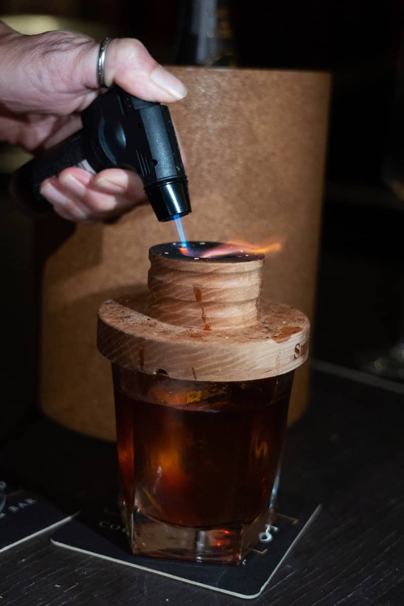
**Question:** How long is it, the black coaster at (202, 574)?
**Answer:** 0.105 m

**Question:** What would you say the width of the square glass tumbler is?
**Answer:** 0.076 m

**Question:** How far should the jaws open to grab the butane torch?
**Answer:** 0.075 m

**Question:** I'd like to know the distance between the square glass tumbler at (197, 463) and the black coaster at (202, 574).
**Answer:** 0.050 m

